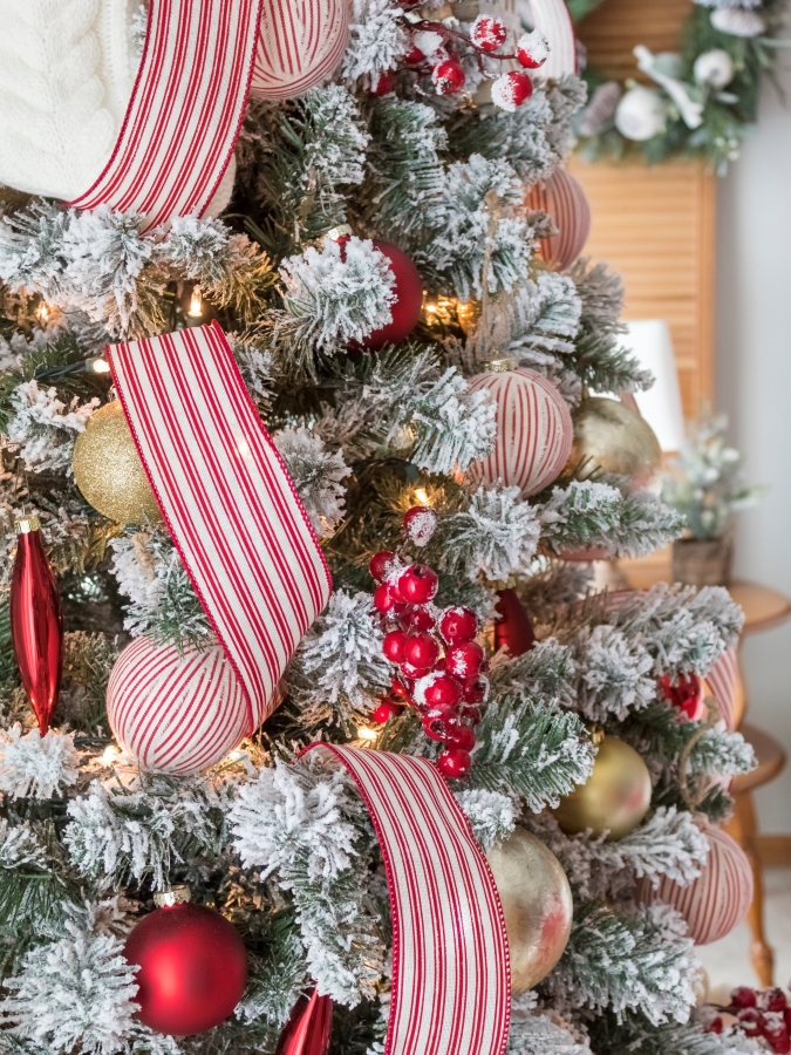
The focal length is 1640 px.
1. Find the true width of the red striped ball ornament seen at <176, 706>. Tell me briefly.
Best guess: 8.7 centimetres.
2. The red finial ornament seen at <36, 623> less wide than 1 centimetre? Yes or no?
No.
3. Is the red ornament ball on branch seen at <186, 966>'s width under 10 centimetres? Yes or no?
Yes.
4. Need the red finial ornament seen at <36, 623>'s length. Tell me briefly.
12.8 centimetres end to end.
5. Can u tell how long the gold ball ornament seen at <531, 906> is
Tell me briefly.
9.3 centimetres.
